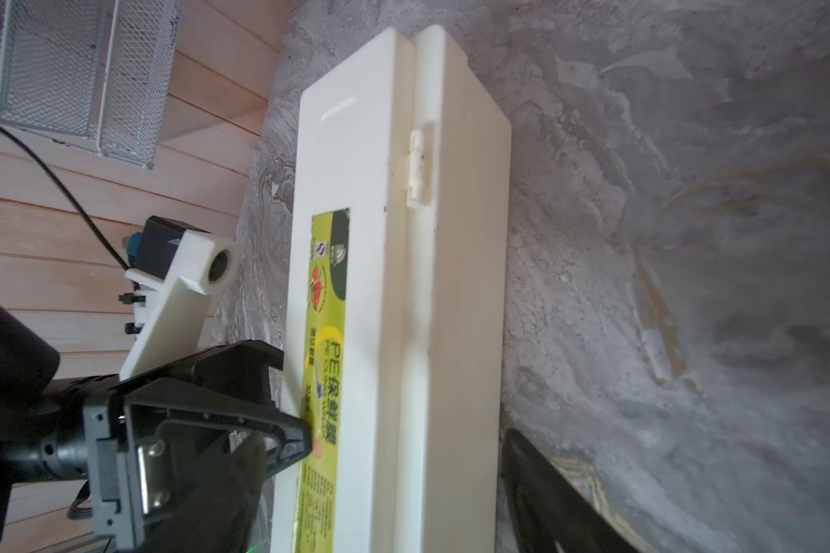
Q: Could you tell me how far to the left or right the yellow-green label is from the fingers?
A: left: 1.2 inches
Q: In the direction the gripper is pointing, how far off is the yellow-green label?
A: ~2.8 inches
